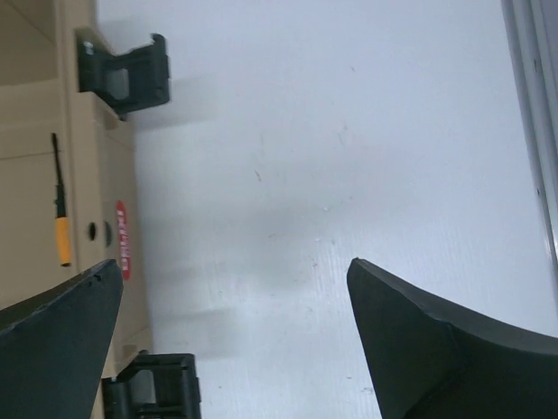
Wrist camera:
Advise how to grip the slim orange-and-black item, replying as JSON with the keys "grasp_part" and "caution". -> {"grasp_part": "the thicker orange end", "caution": "avoid bumping the raised tan edge beside it"}
How much reach is still needed along the approach axis to get level with the bin at column 77, row 145? Tell me briefly. -> 5.6 inches more.
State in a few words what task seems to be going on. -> retrieving or storing a tool in a case
Left/right offset of the bin at column 77, row 145 with respect to the end effector? Tell me briefly. -> Around 4.6 inches to the left.
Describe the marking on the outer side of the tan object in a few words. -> red label with pale lettering
